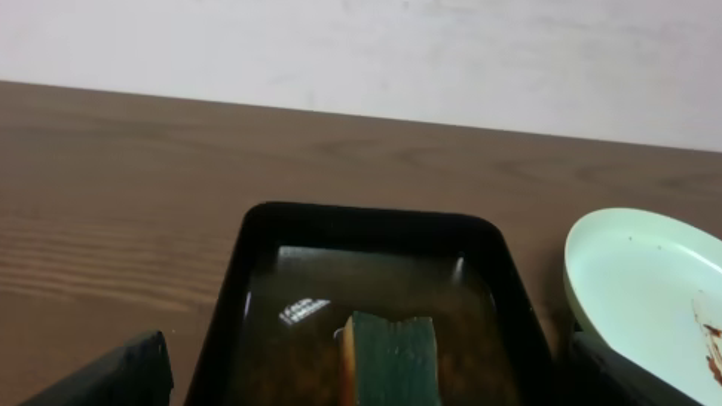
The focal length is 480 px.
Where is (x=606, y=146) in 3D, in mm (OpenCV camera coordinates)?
(313, -72, 607)

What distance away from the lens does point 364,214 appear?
0.366 metres

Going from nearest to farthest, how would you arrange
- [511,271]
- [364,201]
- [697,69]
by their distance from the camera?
[511,271]
[364,201]
[697,69]

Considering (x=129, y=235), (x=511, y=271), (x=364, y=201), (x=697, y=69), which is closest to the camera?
(x=511, y=271)

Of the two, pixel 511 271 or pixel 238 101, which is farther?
pixel 238 101

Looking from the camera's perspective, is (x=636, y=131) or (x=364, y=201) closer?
(x=364, y=201)

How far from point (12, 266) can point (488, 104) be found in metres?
0.508

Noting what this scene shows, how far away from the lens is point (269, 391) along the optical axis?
27.1 cm

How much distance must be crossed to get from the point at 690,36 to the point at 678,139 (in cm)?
13.7

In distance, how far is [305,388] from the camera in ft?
0.903

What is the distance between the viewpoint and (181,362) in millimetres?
286

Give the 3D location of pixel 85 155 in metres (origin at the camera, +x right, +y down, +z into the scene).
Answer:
(-0.270, -0.047, 0.471)

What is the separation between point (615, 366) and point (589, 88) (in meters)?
0.583

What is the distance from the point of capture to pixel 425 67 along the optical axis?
0.574m

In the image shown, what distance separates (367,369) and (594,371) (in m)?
0.184

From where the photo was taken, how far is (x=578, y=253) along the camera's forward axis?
34.8 cm

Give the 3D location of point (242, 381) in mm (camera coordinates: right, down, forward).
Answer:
(-67, 100, 275)

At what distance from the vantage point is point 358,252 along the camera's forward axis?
0.379 m

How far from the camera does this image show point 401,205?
447mm

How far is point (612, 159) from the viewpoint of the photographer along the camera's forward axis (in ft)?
1.885

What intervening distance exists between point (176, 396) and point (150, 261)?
12.0 cm

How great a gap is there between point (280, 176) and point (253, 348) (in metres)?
0.210

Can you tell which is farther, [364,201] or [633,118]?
[633,118]
